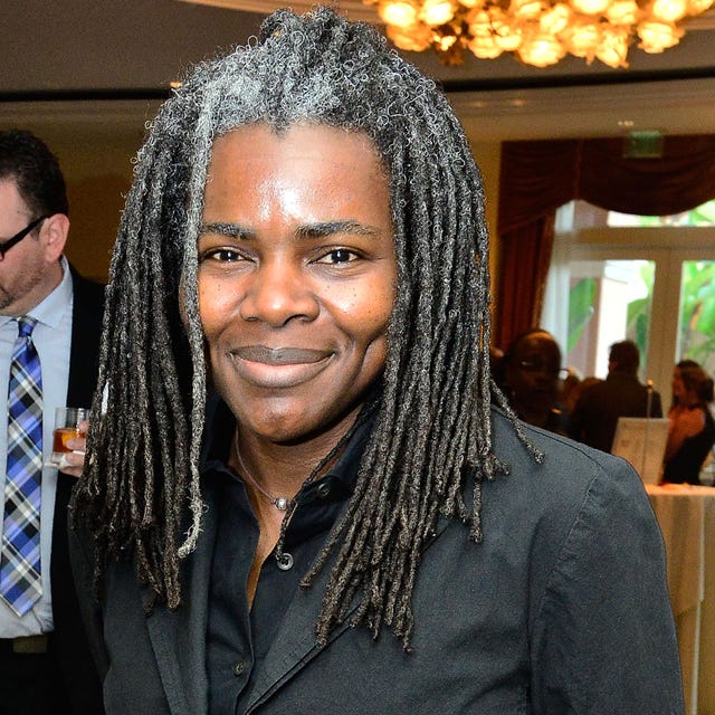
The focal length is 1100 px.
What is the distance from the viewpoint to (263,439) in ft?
3.88

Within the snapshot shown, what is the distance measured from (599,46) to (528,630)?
173 inches

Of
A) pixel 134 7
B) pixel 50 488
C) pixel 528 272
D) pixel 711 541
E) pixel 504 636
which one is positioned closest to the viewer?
pixel 504 636

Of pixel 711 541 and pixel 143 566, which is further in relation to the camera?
pixel 711 541

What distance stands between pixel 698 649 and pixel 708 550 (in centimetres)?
41

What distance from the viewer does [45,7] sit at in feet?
22.4

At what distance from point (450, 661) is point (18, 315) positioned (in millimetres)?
1848

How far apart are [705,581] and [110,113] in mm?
5486

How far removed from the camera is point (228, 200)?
1.05 meters

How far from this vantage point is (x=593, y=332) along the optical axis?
9594 mm

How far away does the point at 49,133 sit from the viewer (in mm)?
8711

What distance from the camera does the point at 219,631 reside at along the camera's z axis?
3.76 feet

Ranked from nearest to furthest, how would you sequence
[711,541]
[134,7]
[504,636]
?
[504,636]
[711,541]
[134,7]

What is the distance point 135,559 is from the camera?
4.07ft

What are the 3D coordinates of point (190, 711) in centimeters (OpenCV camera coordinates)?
(-17, 35, 109)

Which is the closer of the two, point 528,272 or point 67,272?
point 67,272

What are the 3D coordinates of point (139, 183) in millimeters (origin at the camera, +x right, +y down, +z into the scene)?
(-233, -186, 1171)

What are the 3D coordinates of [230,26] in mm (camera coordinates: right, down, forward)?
(-795, -2077, 6875)

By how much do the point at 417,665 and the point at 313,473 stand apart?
22 centimetres

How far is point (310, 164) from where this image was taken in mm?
1025

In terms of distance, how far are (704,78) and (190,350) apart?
651 cm

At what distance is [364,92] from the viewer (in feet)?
3.50

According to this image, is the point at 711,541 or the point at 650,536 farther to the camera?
the point at 711,541
